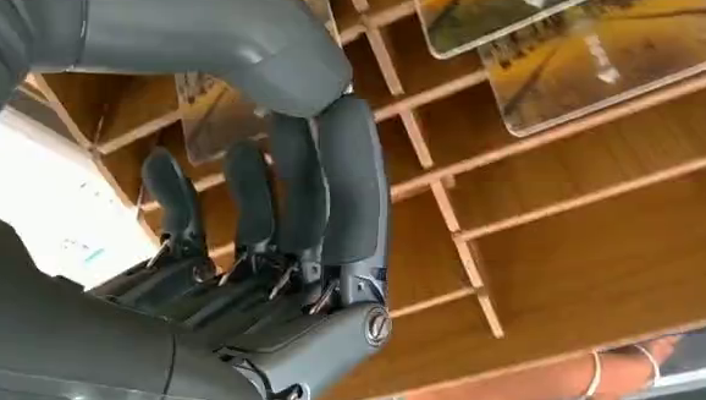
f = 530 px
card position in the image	column 215, row 119
